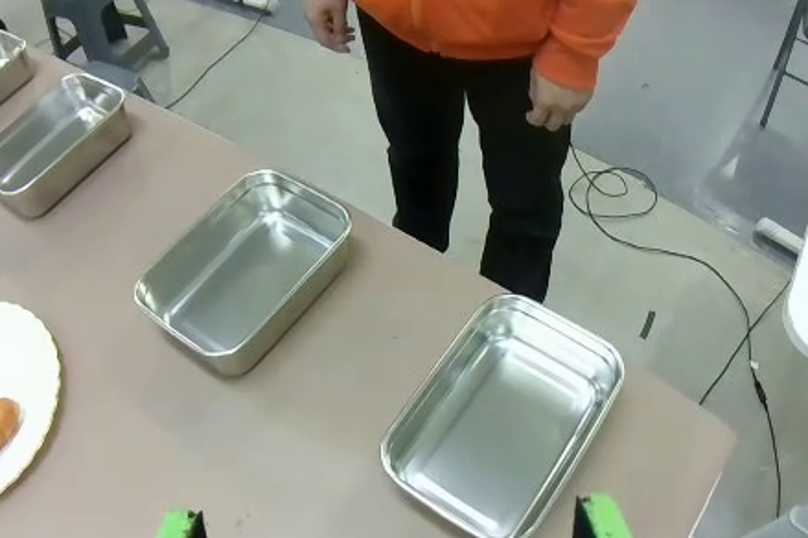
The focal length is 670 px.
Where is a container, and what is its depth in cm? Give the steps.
Position in the image: (499, 424)
Endpoints: (432, 373), (576, 461)
Span in pixels = sqrt((576 - 432)^2 + (461 - 373)^2) = 169 px
Actual span ≈ 13.1 cm
Distance from the camera = focal length * actual span / span in pixels = 670 * 13.1 / 169 = 51.9 cm
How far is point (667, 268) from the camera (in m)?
1.609
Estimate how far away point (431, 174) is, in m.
1.165
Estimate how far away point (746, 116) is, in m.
1.894
